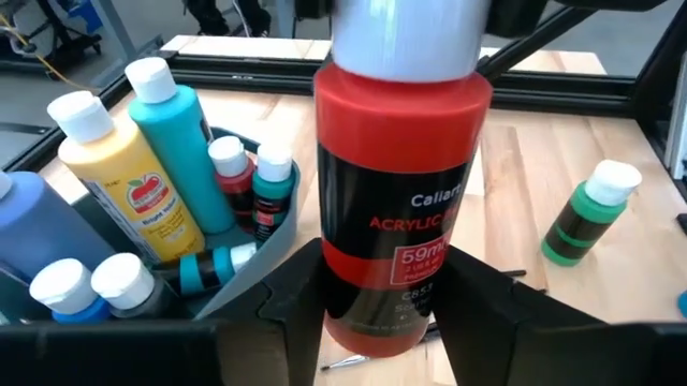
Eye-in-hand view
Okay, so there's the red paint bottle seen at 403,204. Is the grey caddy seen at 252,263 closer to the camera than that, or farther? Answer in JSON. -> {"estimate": "farther"}
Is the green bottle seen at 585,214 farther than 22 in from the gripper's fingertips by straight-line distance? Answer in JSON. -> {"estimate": false}
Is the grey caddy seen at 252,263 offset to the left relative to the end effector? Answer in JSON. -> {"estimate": true}
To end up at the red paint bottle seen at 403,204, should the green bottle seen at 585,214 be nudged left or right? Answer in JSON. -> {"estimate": "left"}
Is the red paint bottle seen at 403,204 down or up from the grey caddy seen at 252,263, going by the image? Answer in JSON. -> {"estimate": "up"}
